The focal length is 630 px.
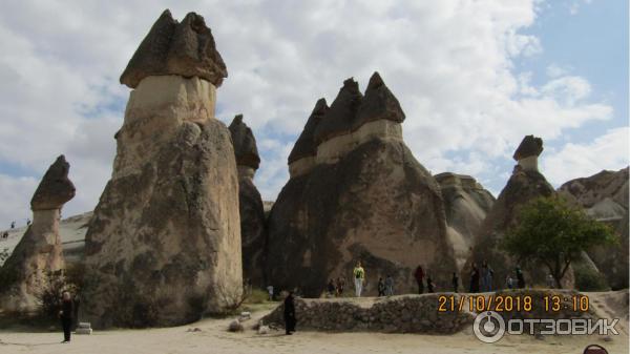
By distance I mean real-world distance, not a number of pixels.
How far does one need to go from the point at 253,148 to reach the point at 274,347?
15.8 metres

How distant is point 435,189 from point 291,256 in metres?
5.06

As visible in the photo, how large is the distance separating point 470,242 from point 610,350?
21.1 metres

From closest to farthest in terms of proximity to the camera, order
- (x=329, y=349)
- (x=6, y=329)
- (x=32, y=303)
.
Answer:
(x=329, y=349) < (x=6, y=329) < (x=32, y=303)

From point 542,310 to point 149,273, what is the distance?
693cm

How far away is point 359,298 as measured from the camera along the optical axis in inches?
431

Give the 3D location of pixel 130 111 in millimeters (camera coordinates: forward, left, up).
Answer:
(13547, 3958, 1398)

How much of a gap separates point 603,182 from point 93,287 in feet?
98.5

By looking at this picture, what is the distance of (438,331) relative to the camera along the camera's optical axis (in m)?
9.66

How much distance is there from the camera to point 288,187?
2305cm

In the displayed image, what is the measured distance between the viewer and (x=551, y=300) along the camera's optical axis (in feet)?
31.2

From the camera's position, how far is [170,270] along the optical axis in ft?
38.6

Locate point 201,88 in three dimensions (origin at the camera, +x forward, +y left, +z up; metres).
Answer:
(13.89, 2.51, 1.94)

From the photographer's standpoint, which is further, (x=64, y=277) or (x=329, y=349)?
(x=64, y=277)

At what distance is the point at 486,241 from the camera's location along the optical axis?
21203 millimetres

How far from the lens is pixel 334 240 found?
58.4ft

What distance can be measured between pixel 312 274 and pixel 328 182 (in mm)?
2980

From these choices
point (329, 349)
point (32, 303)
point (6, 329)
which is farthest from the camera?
point (32, 303)

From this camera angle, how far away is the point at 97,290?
12.2 meters

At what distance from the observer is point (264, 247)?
2188cm

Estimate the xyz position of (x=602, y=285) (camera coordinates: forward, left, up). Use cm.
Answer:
(1936, -882, -332)

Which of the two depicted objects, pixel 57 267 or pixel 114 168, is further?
pixel 57 267

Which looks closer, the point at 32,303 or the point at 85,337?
the point at 85,337
